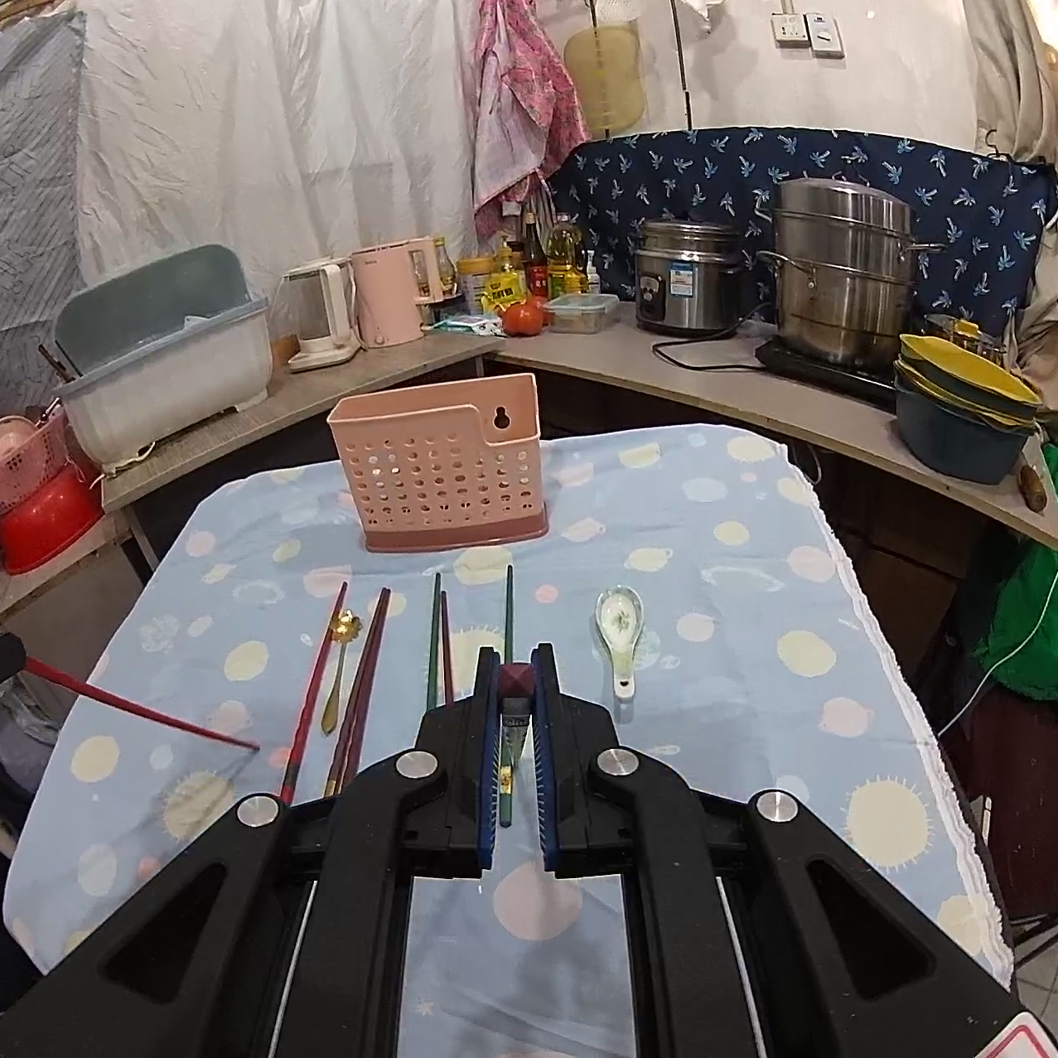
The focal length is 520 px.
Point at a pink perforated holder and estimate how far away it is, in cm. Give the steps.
Pixel: (441, 465)
Endpoints: (346, 476), (539, 455)
Apparent size = √((539 - 346)² + (476 - 455)²) = 194 px
True size ≈ 18.1 cm
Depth = focal length × true size / apparent size = 520 × 18.1 / 194 = 48.5 cm
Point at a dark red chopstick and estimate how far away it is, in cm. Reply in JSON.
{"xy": [321, 659], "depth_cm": 39.6}
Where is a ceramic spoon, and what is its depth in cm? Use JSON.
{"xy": [616, 607], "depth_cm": 40.0}
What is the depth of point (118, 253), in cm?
68.1
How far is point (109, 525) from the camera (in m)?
0.680
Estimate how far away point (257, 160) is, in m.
0.779
